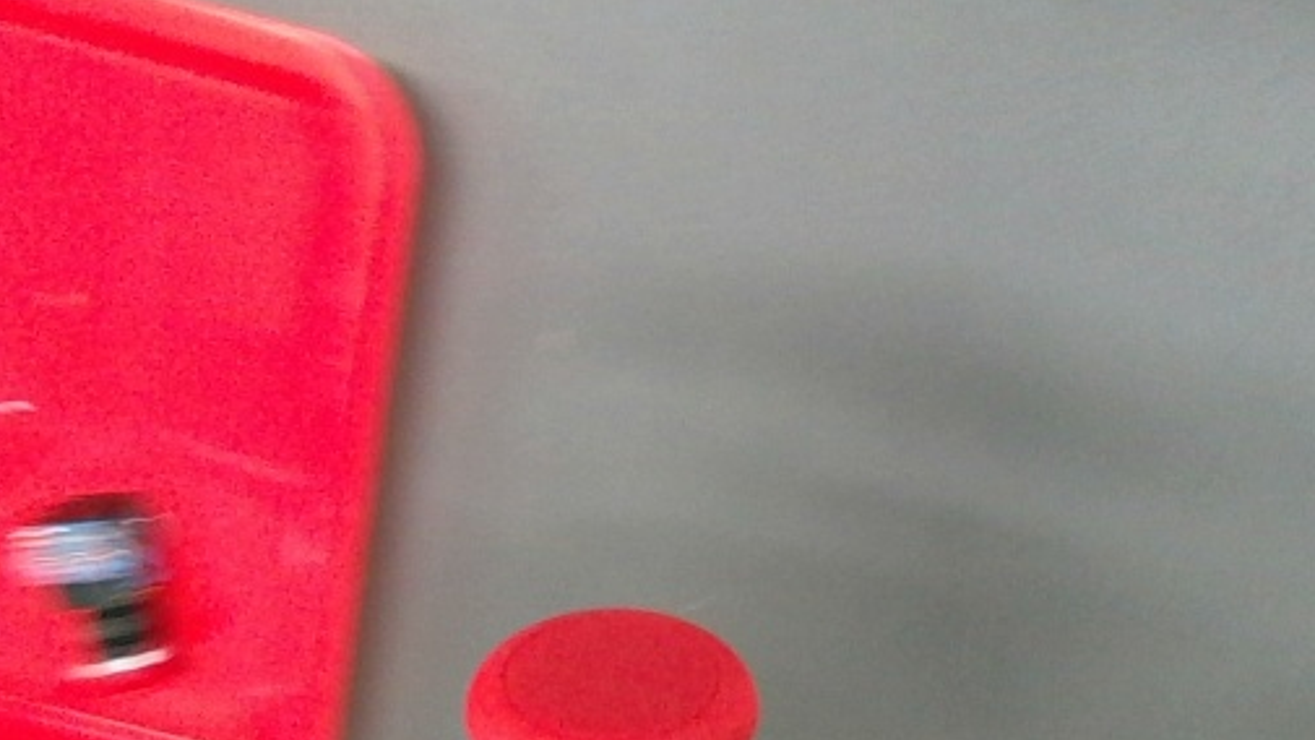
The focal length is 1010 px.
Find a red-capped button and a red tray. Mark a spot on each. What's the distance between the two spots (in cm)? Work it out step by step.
Red-capped button: pixel (610, 712), depth ≈ 13.6 cm
Red tray: pixel (118, 204), depth ≈ 34.5 cm
Gap in the image plane ≈ 21.8 cm
Depth gap = 34.5 − 13.6 = 20.9 cm
Straight-line distance = √(gap in the image plane² + depth gap²) = √(21.8² + 20.9²) = 30.2 cm
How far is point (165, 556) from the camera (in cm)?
39.9
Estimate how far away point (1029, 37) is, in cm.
30.6
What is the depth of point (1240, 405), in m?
0.344
